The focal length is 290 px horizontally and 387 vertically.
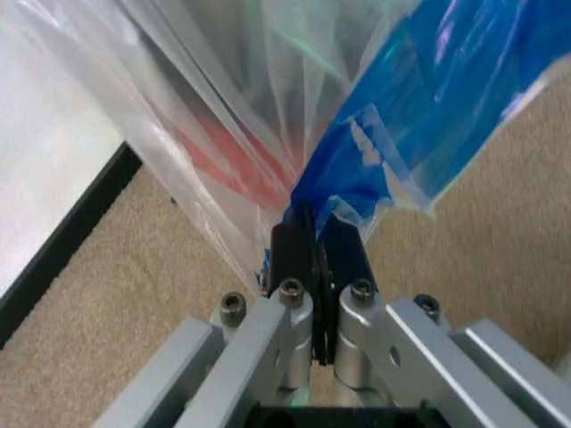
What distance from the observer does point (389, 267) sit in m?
0.398

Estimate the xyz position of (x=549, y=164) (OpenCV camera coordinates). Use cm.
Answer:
(36.9, -5.5, 39.6)

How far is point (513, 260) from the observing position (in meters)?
0.370

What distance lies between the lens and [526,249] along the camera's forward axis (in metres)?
0.372

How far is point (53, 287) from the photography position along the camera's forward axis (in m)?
0.500

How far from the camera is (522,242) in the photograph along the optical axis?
0.375m

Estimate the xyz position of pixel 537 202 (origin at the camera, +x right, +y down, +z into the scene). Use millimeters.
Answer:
(343, -15, 385)

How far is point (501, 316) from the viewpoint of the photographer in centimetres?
35.4

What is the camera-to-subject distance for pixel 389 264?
399 mm

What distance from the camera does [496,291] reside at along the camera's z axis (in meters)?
0.364

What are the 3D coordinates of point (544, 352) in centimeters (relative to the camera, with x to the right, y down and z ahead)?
(30.9, 11.8, 33.9)

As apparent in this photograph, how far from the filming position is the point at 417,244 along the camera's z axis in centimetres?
40.0
